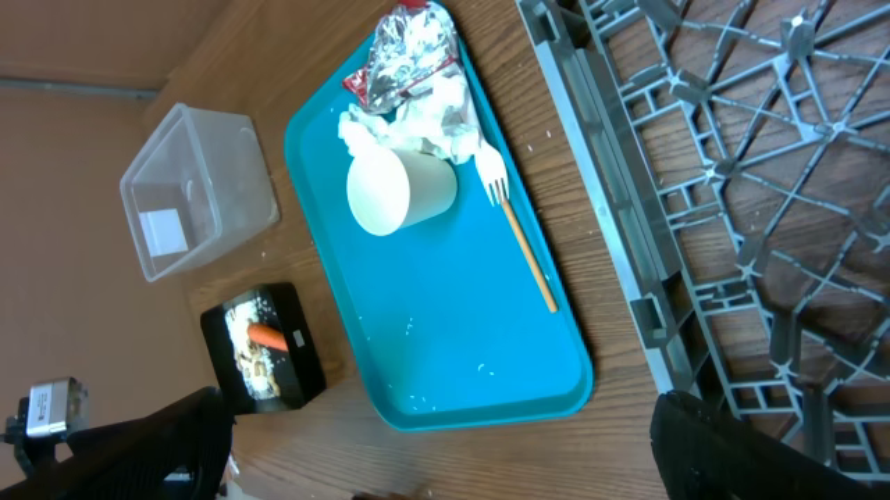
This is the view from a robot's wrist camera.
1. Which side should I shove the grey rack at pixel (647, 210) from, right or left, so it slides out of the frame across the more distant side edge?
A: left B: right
B: right
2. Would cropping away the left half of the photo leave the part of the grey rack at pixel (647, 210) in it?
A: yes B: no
A: yes
